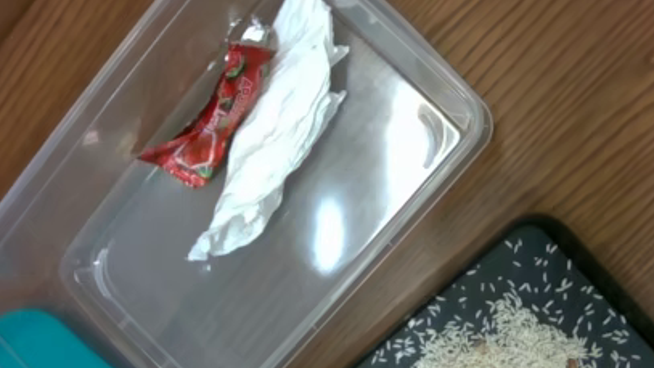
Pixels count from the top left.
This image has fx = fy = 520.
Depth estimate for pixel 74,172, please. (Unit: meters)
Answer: About 0.366 m.
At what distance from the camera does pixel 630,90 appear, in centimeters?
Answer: That's 33.8 cm.
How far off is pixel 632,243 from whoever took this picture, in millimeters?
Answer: Roughly 333 mm.
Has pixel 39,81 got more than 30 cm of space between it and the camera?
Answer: Yep.
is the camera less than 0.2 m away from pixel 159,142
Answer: Nope.
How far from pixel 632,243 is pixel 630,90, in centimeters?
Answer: About 10.5 cm apart.
